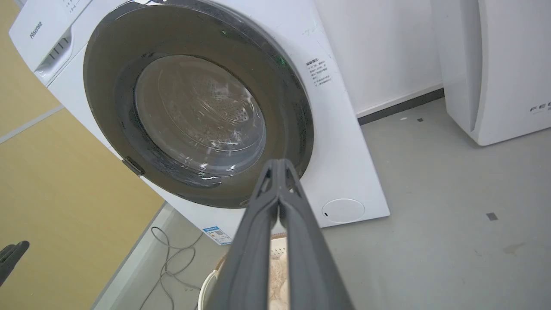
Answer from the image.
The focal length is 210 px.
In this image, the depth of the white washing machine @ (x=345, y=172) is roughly 497 millimeters.
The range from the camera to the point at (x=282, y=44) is 347 millimeters.
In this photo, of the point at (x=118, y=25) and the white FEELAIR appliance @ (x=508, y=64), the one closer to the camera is the point at (x=118, y=25).
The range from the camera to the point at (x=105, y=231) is 963 millimeters.
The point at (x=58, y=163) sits 870 millimeters from the camera.
